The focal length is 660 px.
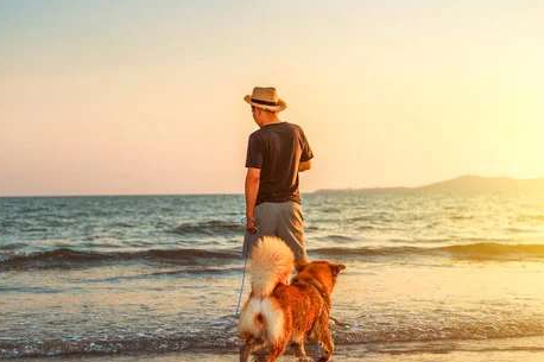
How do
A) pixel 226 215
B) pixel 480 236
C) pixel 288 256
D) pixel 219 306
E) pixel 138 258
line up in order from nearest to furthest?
1. pixel 288 256
2. pixel 219 306
3. pixel 138 258
4. pixel 480 236
5. pixel 226 215

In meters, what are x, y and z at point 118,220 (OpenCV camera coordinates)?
(-8.16, 2.08, 34.93)

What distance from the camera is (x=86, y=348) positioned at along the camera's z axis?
643 centimetres

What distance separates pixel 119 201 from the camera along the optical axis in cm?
7371

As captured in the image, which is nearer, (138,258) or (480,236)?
(138,258)

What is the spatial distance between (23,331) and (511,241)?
58.3ft

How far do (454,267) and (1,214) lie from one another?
3405cm

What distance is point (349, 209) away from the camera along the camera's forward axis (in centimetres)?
4588

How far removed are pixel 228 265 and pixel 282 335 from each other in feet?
34.2

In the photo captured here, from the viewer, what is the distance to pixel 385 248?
18.4 metres

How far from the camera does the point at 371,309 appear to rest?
8434mm

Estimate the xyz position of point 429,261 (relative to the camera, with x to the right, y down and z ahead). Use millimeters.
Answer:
(3738, 1919, 15477)

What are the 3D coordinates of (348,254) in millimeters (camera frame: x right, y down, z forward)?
(2044, 1965, 17425)

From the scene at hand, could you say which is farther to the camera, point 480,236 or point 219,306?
point 480,236

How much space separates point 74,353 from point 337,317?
10.2 feet

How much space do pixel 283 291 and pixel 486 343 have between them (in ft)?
9.39

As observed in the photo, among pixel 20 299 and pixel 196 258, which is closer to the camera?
pixel 20 299

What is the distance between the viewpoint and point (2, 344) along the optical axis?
651 centimetres

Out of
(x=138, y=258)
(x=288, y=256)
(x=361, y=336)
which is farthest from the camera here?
(x=138, y=258)

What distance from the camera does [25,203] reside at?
64220 mm

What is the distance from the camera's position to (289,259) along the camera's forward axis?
4789mm

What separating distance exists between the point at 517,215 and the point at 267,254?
37.3 metres

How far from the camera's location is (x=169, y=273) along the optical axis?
13296 mm
